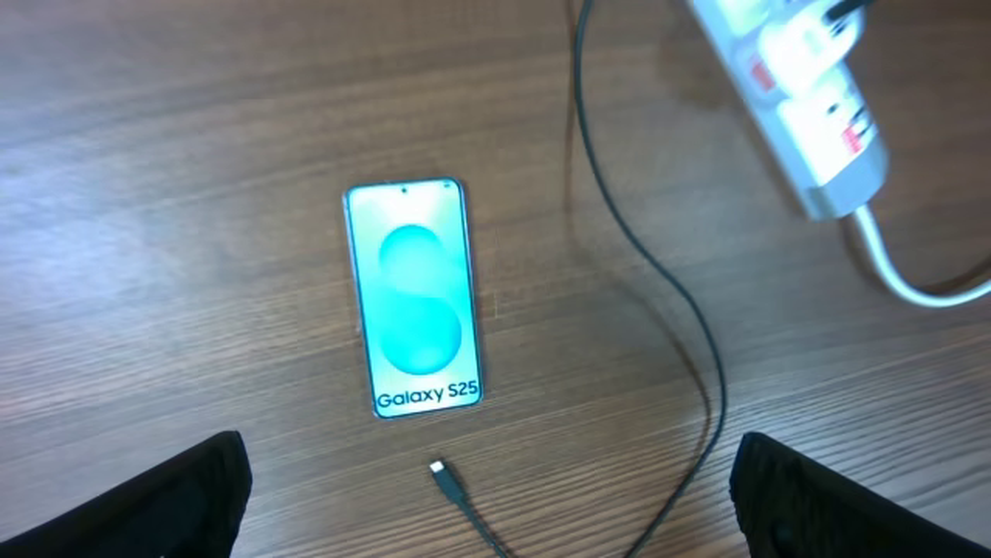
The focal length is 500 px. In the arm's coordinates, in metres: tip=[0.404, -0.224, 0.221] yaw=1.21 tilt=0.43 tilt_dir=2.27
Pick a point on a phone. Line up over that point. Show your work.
Phone: at (418, 310)
Going straight down, the gripper lands at: (417, 304)
Offset right in the picture ~ 0.000 m
Offset up in the picture ~ -0.003 m
Picture right, in the arm's axes = (cos(yaw), sin(yaw)) = (cos(1.21), sin(1.21)) = (0.353, 0.936)
Picture up, in the arm's axes = (-sin(yaw), cos(yaw)) = (-0.936, 0.353)
Move = offset right * picture right + offset up * picture up = 0.000 * (0.353, 0.936) + (-0.003) * (-0.936, 0.353) = (0.003, -0.001) m
New position = tip + move = (0.404, -0.224) + (0.003, -0.001) = (0.407, -0.225) m
Length of the move = sqrt(0.003**2 + (-0.001)**2) = 0.003 m
Already lined up (within 0.02 m)? 0.003 < 0.02, so yes
